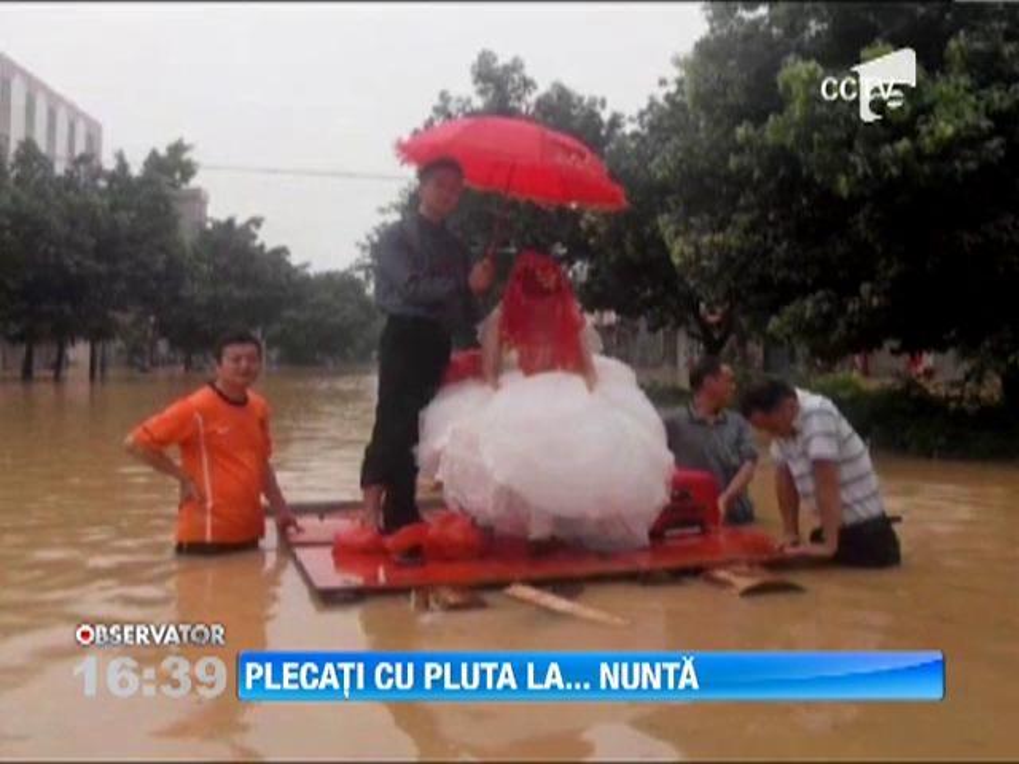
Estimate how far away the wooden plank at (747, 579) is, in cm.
405.5
